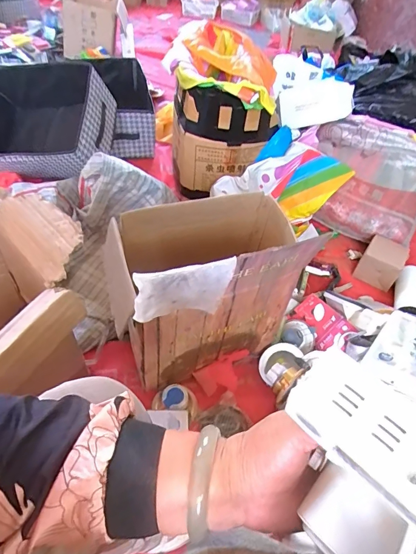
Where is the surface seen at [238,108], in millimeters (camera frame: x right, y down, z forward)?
(85, -470, 1046)

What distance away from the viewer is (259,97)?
1031mm

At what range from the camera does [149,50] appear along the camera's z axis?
2525 millimetres

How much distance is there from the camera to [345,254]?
49.06 inches

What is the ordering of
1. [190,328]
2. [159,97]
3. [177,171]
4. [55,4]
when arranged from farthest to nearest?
[55,4] > [159,97] > [177,171] > [190,328]

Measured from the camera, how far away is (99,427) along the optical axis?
10.41 inches

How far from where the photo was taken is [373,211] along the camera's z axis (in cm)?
118.7

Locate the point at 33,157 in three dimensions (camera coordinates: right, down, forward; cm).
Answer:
(-53.1, -36.3, 114.0)

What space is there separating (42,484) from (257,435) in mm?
145

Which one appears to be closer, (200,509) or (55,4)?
(200,509)

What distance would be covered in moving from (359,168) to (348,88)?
0.440 metres

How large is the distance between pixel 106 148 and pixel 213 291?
2.973ft

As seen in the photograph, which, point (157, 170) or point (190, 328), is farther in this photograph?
point (157, 170)

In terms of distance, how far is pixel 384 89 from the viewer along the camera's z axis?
59.90 inches

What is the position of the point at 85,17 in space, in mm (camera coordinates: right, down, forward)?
(-597, -1263, 1821)

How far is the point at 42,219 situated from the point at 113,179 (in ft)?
1.462

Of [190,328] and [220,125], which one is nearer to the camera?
[190,328]

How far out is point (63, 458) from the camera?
250 millimetres

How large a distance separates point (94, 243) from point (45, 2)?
193.5cm

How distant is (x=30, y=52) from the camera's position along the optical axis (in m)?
2.126

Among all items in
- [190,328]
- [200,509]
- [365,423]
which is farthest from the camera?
[190,328]

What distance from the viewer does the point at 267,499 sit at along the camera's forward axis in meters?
0.249

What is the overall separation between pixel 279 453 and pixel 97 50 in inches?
90.60
